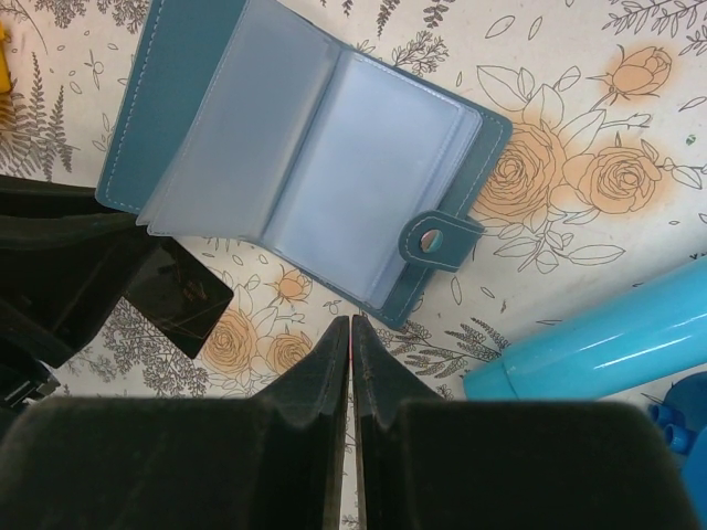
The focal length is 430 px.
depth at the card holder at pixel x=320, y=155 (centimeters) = 19.7
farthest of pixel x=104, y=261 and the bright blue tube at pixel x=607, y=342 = pixel x=104, y=261
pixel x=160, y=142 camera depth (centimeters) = 17.3
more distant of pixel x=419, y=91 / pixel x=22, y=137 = pixel x=22, y=137
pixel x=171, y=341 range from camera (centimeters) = 25.6
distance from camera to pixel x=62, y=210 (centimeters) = 18.5
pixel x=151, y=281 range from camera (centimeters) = 25.3
